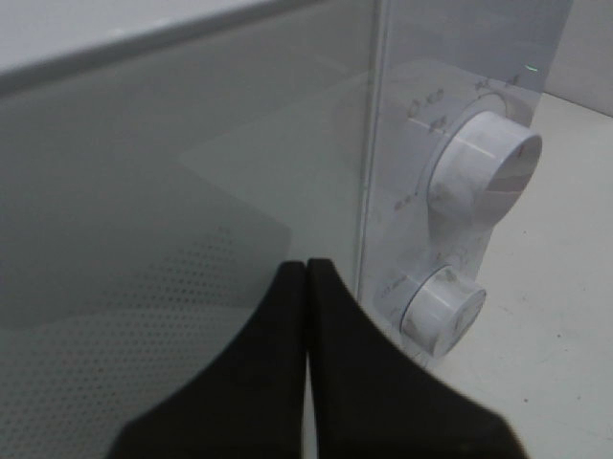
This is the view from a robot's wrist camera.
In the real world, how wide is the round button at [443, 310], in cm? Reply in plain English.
In reality, the round button at [443, 310] is 3.4 centimetres wide.
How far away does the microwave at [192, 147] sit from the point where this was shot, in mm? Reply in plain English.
The distance between the lens and the microwave at [192, 147] is 88 millimetres.
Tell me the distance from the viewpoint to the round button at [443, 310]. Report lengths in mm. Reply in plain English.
From the lens, the round button at [443, 310] is about 187 millimetres away.
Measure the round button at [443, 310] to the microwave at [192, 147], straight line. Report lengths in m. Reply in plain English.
Measured in 3D, the distance from the round button at [443, 310] to the microwave at [192, 147] is 0.135 metres.
